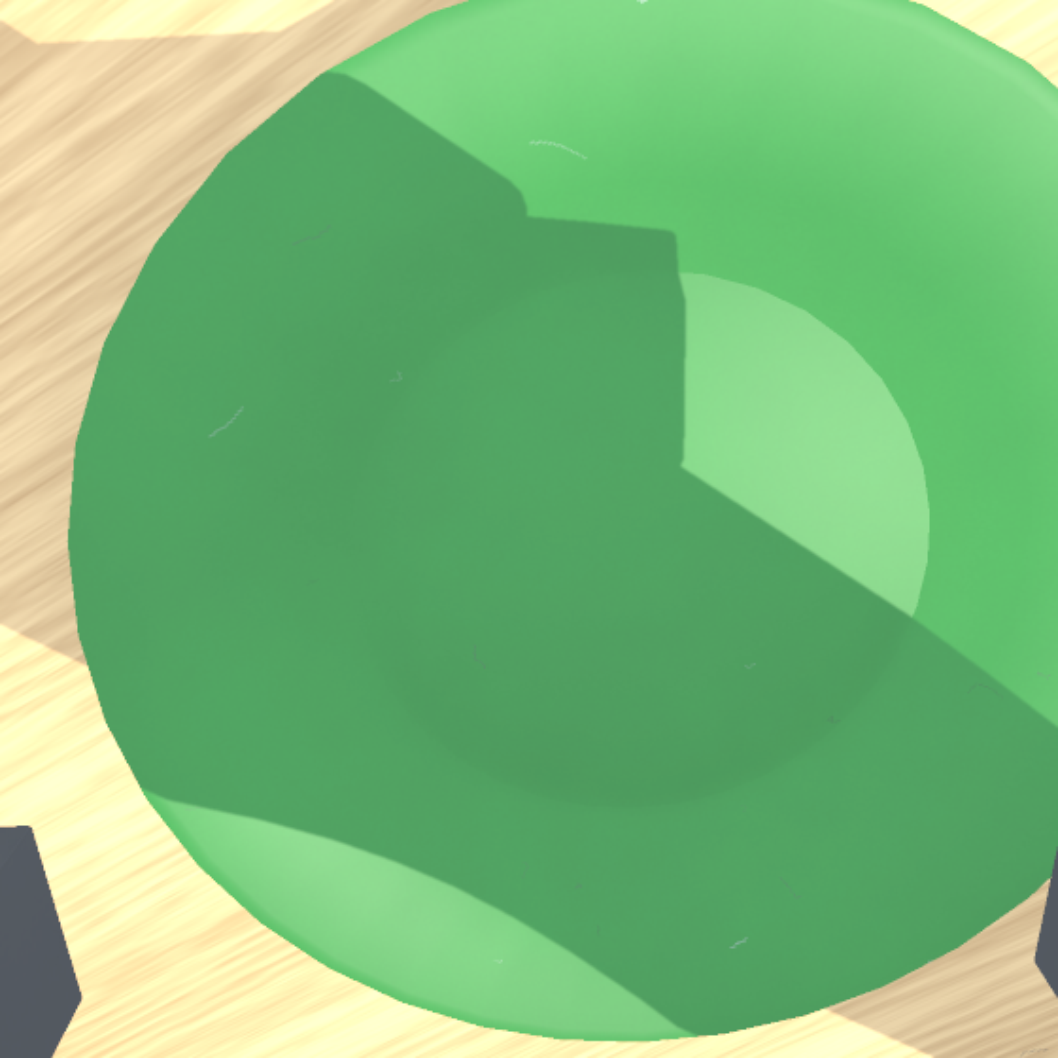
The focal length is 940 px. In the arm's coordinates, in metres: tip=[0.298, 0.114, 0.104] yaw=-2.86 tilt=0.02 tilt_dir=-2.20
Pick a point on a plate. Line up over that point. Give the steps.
Plate: at (601, 511)
Going straight down, the gripper lands at: (532, 585)
Offset right in the picture: about 0.012 m
Offset up in the picture: about 0.013 m
Picture right, in the arm's axes = (cos(yaw), sin(yaw)) = (cos(-2.86), sin(-2.86)) = (-0.961, -0.278)
Picture up, in the arm's axes = (-sin(yaw), cos(yaw)) = (0.278, -0.961)
Move = offset right * picture right + offset up * picture up = 0.012 * (-0.961, -0.278) + 0.013 * (0.278, -0.961) = (-0.008, -0.016) m
New position = tip + move = (0.298, 0.114) + (-0.008, -0.016) = (0.290, 0.098) m
Length of the move = sqrt((-0.008)^2 + (-0.016)^2) = 0.018 m
Lined up before moving (within 0.02 m)? 0.018 < 0.02, so yes
